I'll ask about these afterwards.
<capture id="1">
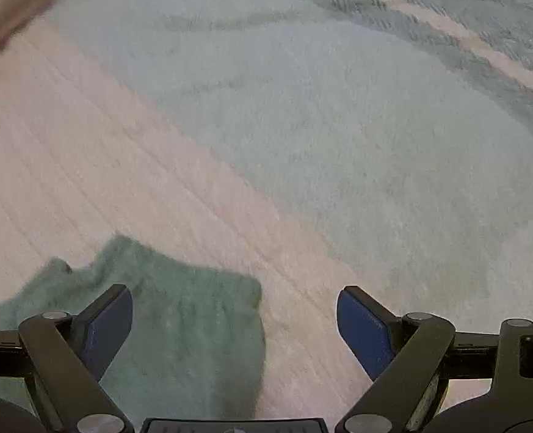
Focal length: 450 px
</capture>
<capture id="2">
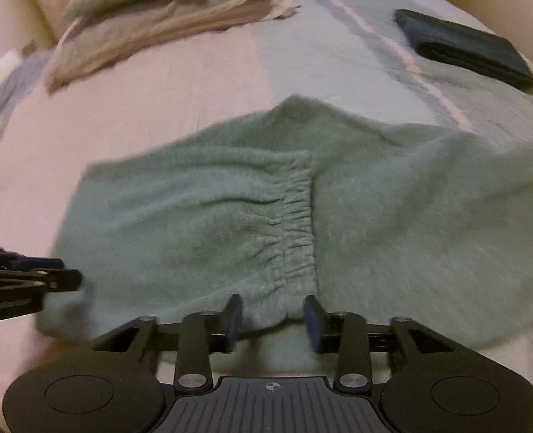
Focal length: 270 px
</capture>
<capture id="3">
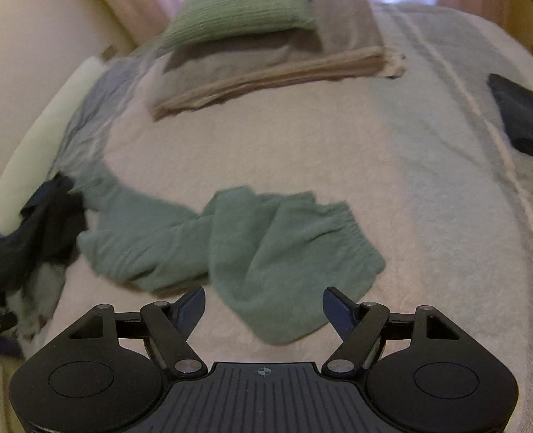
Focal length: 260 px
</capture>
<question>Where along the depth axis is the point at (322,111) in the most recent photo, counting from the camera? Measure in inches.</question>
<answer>24.1</answer>
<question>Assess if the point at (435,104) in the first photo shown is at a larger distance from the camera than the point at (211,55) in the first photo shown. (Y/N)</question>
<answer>N</answer>
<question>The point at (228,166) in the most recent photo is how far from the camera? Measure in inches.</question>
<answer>24.0</answer>
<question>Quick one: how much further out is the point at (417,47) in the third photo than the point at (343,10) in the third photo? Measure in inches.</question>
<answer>4.7</answer>
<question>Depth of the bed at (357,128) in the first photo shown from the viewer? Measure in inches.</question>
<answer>14.8</answer>
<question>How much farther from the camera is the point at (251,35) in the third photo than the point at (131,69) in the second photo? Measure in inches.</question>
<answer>5.6</answer>
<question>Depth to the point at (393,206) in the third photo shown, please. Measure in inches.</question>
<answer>18.2</answer>
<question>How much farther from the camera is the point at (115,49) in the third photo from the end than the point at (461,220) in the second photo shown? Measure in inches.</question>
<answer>12.5</answer>
